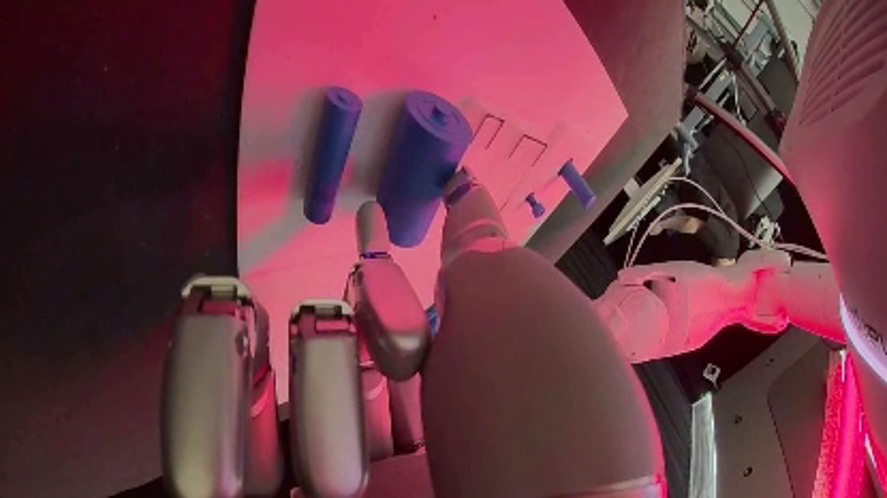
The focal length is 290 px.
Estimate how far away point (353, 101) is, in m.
0.095
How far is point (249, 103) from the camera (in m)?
0.079
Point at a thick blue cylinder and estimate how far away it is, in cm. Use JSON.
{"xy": [417, 165], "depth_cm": 11.8}
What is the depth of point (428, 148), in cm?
11.2
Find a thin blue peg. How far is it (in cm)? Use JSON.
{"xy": [330, 154], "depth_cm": 10.1}
